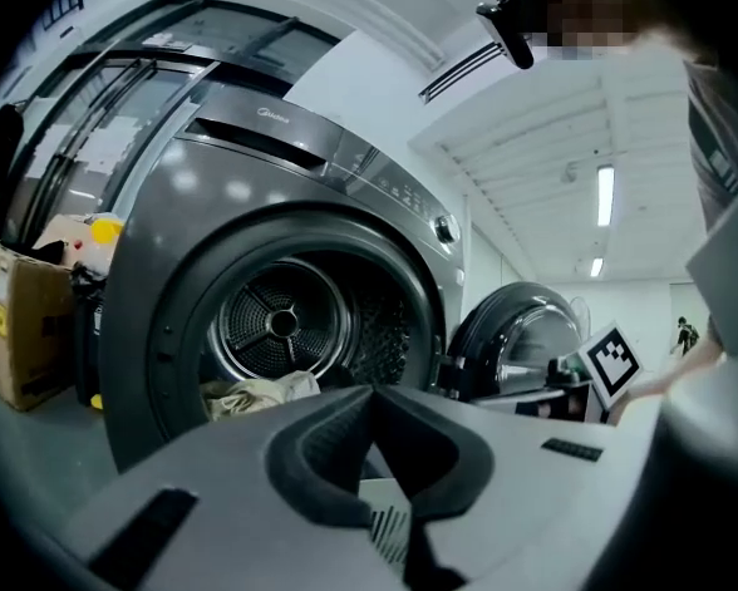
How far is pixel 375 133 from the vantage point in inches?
53.85

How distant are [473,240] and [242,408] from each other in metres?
3.10

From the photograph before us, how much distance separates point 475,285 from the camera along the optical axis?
8.295ft

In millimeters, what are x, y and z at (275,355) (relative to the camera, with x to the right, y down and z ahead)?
(-332, 215, 620)

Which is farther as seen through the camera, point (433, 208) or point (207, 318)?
point (433, 208)

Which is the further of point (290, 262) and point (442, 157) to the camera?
point (442, 157)

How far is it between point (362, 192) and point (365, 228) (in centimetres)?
5.3

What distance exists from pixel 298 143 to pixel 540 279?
644.8 centimetres

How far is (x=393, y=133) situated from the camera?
1.49 meters

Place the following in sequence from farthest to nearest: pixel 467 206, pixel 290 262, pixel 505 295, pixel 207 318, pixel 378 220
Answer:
pixel 467 206
pixel 290 262
pixel 505 295
pixel 378 220
pixel 207 318

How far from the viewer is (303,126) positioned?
0.20 metres

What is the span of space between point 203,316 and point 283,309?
0.50m

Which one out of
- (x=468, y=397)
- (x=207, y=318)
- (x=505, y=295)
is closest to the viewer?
(x=207, y=318)

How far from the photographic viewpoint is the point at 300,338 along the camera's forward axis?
67.5cm

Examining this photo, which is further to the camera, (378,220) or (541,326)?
(541,326)

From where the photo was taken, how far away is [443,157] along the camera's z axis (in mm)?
1813

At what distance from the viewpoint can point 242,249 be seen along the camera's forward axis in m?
0.18

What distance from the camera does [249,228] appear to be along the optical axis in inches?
7.23

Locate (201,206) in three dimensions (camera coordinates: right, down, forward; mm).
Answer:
(-171, -91, 146)

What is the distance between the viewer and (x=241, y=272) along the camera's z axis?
183 millimetres

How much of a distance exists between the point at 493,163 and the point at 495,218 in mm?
1107

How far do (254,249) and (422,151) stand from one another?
2228 millimetres

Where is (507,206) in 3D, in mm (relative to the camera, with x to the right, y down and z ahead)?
(2139, -1376, 2383)
